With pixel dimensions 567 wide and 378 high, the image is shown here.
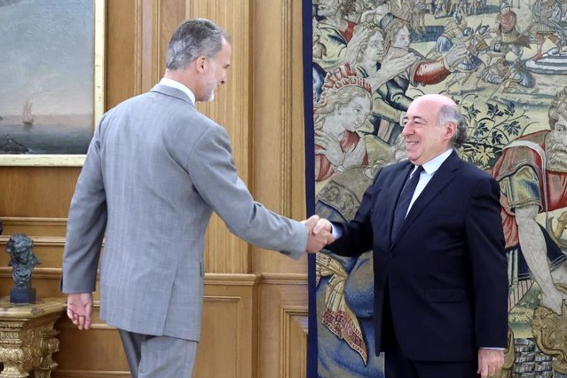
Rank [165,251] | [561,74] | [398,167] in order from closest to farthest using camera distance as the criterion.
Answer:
[165,251] < [398,167] < [561,74]

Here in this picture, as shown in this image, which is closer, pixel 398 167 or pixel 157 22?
pixel 398 167

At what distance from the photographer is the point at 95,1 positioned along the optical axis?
4.84 m

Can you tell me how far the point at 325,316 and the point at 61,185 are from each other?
1747 millimetres

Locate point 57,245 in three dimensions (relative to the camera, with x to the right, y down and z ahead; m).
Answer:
(-1.33, 0.33, 4.89)

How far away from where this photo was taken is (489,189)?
3260mm

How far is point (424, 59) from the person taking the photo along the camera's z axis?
4404mm

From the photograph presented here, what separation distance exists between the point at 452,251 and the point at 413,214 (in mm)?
215

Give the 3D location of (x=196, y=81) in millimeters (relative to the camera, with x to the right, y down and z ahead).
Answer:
(-321, -398, 3068)

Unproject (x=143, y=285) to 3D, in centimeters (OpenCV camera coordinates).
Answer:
(-48, 33, 286)

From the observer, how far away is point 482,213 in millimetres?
3232

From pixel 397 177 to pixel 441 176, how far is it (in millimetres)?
276

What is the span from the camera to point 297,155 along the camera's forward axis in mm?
4638

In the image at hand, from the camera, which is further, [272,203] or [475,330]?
[272,203]

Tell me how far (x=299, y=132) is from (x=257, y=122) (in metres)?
0.24

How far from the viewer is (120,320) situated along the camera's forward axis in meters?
2.89

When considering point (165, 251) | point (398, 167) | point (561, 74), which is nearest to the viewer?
point (165, 251)

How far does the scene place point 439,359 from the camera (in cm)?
318

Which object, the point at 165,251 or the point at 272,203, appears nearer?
the point at 165,251

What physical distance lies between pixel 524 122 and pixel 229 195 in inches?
80.2

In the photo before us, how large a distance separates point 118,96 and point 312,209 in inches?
53.7

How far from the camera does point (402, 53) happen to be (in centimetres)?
442

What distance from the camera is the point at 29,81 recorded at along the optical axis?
16.1 feet
